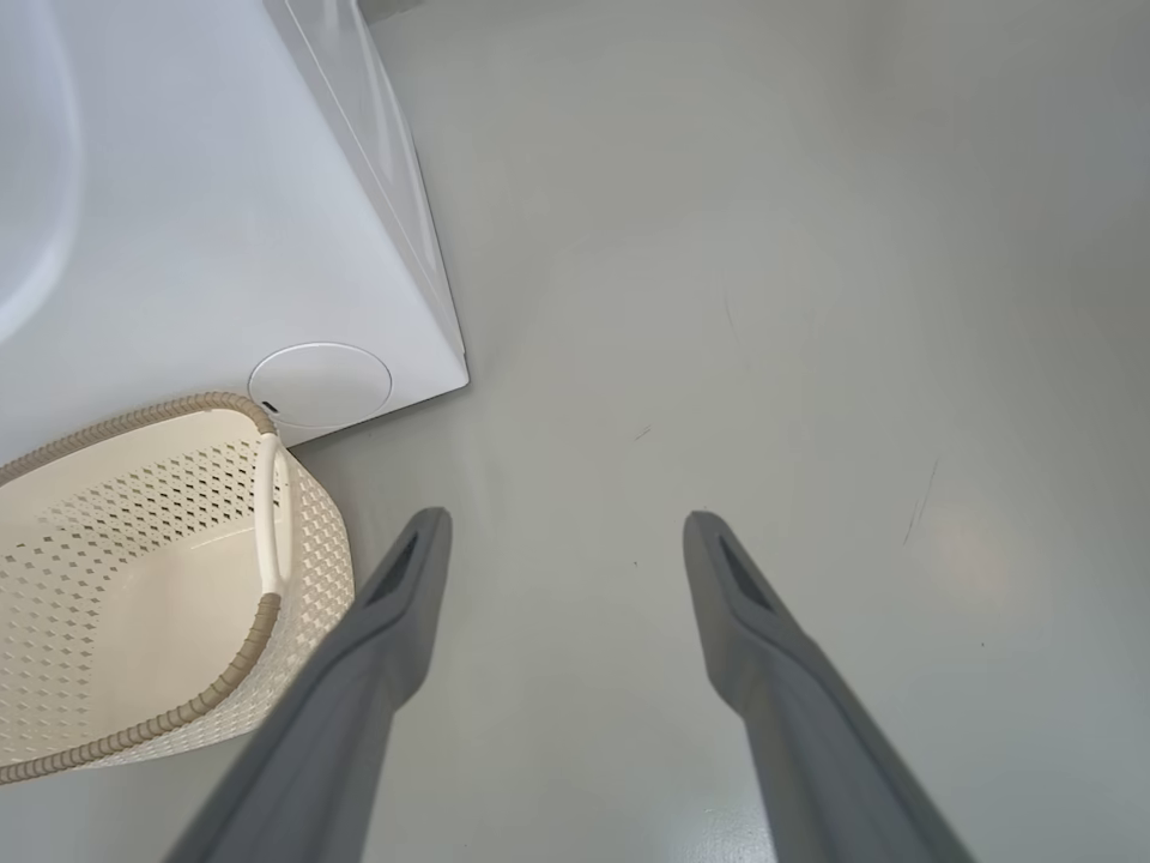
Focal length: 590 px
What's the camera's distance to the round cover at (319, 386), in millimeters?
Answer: About 456 millimeters from the camera.
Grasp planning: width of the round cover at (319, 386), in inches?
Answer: It measures about 4.1 inches.
